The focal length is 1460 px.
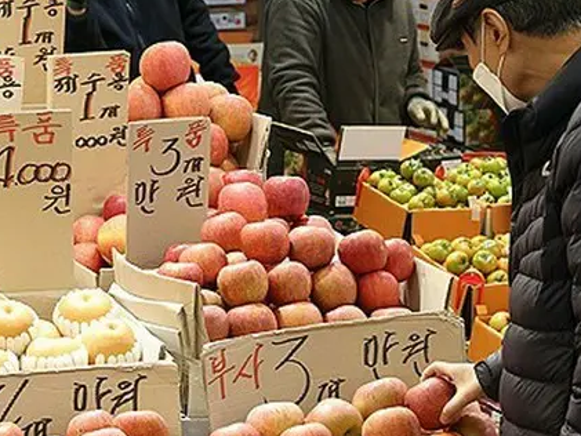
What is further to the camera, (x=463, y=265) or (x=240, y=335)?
(x=463, y=265)

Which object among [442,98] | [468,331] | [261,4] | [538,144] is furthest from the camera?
[261,4]

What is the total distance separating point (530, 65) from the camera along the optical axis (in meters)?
2.28

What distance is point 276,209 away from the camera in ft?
10.1

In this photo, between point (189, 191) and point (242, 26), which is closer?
point (189, 191)

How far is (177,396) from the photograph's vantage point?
2.50m

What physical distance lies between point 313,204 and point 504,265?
85 cm

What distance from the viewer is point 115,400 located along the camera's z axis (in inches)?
97.5

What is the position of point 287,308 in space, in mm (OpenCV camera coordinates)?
(-5, 176, 2843)

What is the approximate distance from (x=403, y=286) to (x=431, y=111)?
2.60 metres

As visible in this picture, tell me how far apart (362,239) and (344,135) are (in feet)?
6.56

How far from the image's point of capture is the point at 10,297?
9.71ft

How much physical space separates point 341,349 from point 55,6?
130 centimetres

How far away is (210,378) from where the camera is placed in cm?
254

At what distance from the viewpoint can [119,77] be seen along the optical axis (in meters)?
3.27

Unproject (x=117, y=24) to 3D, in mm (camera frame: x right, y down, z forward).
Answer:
(-572, -643, 4836)

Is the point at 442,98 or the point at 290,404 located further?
the point at 442,98

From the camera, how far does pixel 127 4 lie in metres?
4.88

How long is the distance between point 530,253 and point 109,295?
0.98 meters

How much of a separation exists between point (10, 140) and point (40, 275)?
0.31 m

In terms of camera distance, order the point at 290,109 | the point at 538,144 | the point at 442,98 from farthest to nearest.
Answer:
the point at 442,98 > the point at 290,109 > the point at 538,144

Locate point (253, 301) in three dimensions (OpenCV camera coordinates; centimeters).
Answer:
(-7, 16, 283)

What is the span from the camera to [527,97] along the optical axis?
2.32 m
